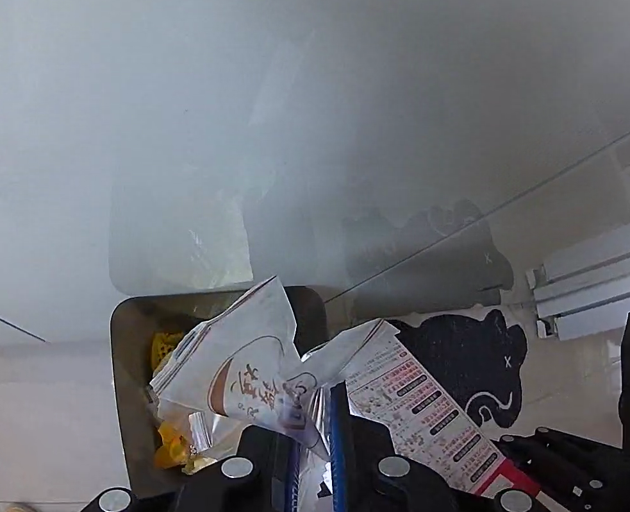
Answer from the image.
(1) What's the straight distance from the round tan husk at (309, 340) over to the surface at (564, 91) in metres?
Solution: I can't answer that: there isn't a round tan husk in the photo.
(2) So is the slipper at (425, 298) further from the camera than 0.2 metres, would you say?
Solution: I can't see the slipper here.
(3) Point to the open trash bin, then give the depth in metres.
Solution: (119, 366), 0.284 metres
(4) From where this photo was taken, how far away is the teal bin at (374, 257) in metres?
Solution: I don't see any teal bin in this image.
(5) Distance of the surface at (497, 66) from the lens in metres?
Solution: 0.105 metres
